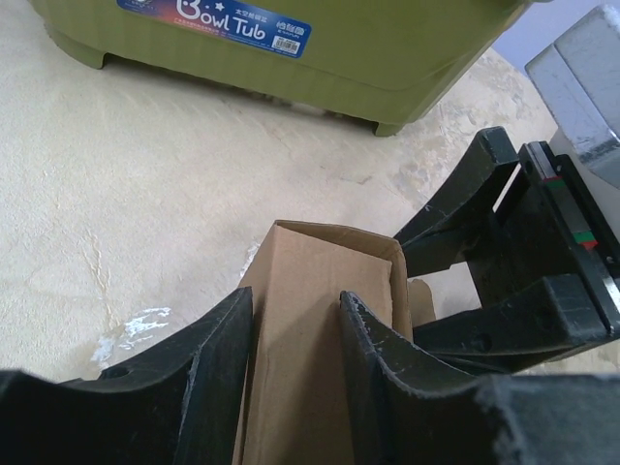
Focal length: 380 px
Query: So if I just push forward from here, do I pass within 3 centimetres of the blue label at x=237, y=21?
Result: No
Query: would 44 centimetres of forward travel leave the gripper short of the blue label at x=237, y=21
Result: No
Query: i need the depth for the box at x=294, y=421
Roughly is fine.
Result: 12 centimetres
